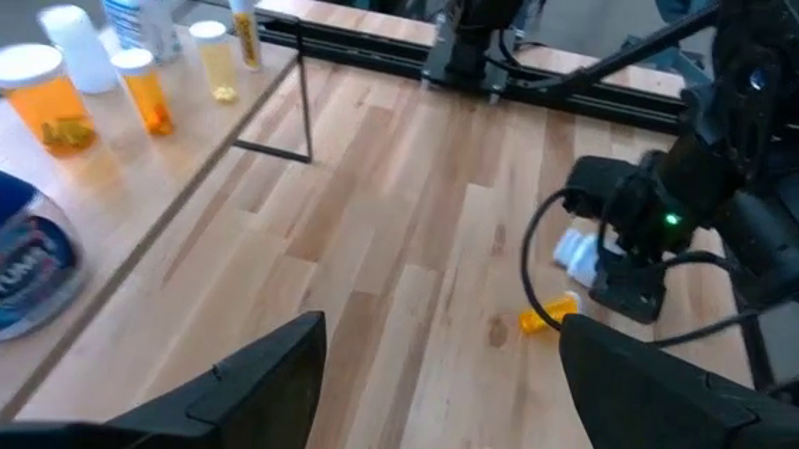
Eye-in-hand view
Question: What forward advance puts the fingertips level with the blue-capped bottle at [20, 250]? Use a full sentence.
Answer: Moving straight along its axis, the tool tip reaches the level of the blue-capped bottle at [20, 250] after 11.8 centimetres.

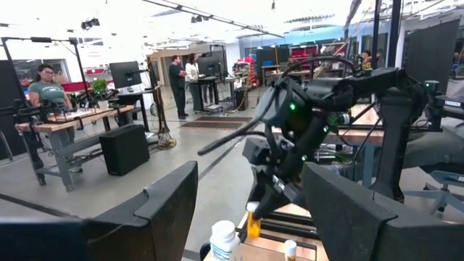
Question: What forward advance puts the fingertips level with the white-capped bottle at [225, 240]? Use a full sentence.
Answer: Moving straight along its axis, the tool tip reaches the level of the white-capped bottle at [225, 240] after 21.8 centimetres.

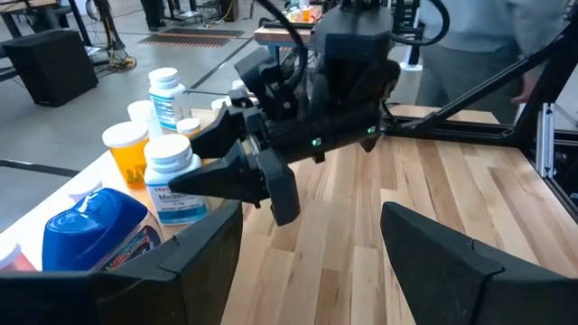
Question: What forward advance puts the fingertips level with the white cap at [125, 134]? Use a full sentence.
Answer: Moving straight along its axis, the tool tip reaches the level of the white cap at [125, 134] after 20.8 centimetres.

